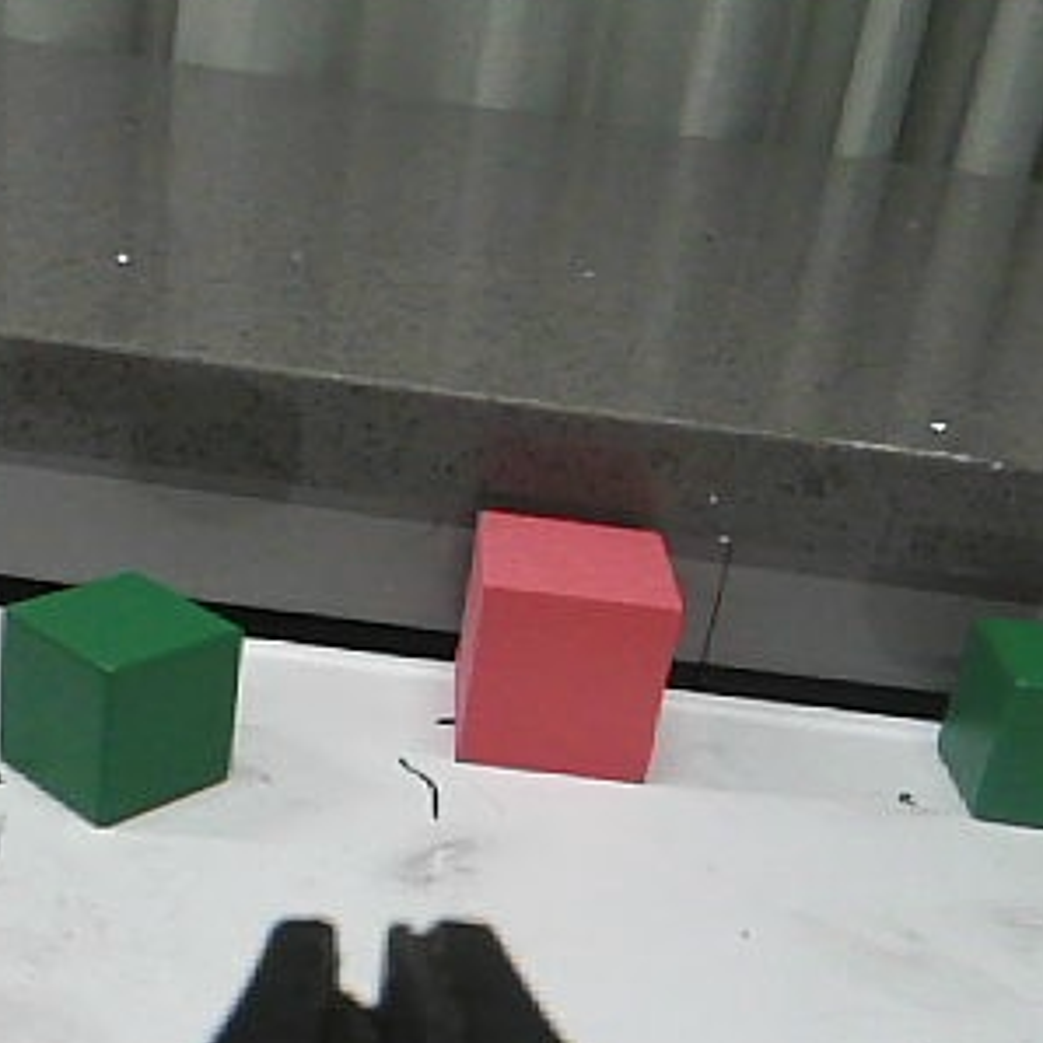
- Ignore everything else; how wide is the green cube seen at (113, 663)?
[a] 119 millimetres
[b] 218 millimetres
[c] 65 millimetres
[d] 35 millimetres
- [c] 65 millimetres
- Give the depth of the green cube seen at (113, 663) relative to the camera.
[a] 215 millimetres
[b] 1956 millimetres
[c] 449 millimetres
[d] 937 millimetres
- [c] 449 millimetres
